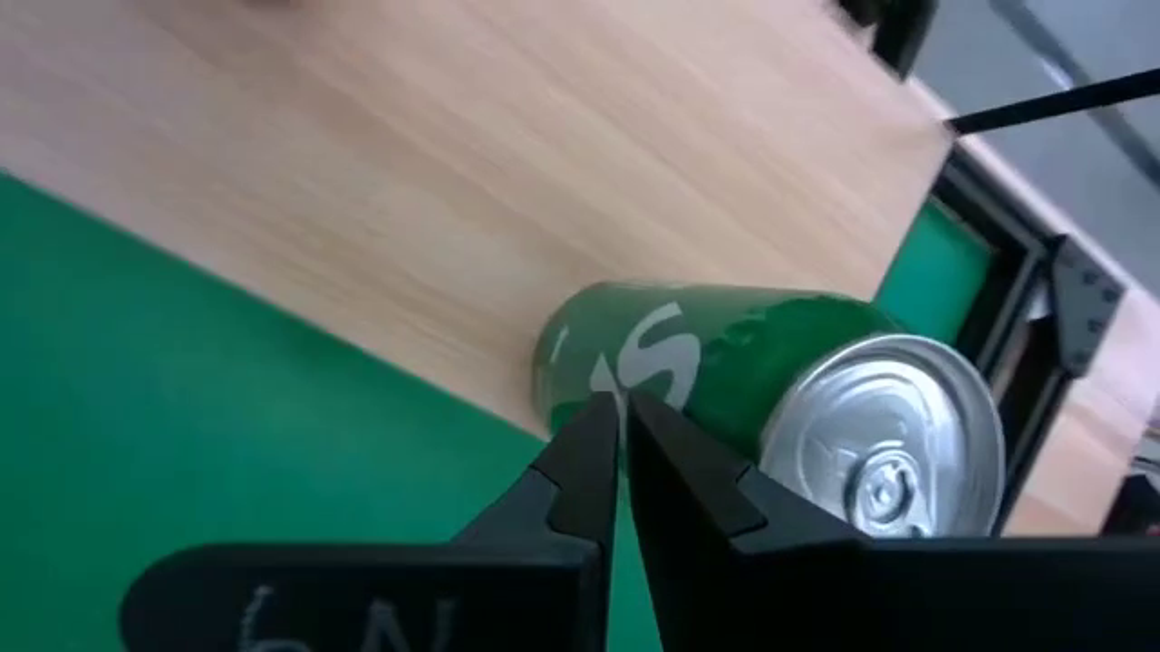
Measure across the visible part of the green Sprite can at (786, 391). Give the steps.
Physical size ≈ 12.8 cm
Endpoints: (551, 317), (1000, 460)
Apparent size = sqrt((1000 - 551)^2 + (460 - 317)^2) = 471 px
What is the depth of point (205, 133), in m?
0.171
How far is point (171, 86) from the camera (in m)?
0.167
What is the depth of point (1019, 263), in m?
0.317
